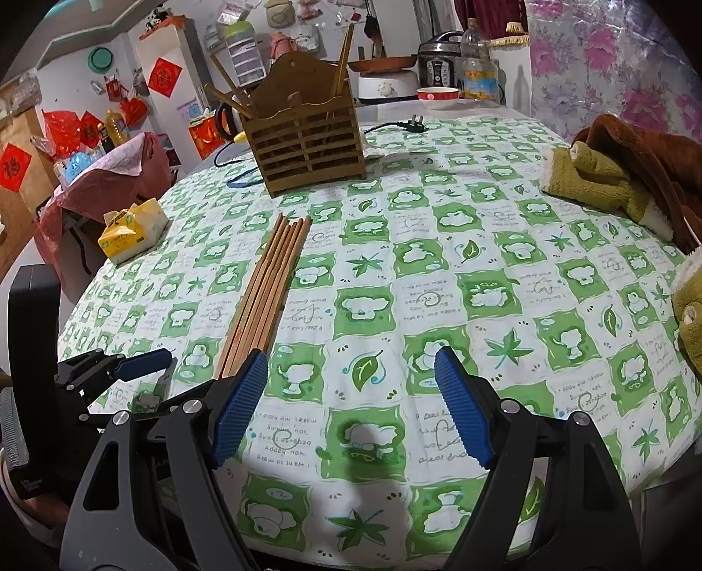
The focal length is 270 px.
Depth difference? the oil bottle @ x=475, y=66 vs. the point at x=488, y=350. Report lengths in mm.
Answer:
~376 millimetres.
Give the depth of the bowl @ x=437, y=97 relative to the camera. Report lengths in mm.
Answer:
~567 millimetres.
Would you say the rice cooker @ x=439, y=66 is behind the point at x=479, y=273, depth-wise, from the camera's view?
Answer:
Yes.
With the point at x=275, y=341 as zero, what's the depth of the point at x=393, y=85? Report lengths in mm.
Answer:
~516 millimetres.
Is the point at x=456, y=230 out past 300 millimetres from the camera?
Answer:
No.
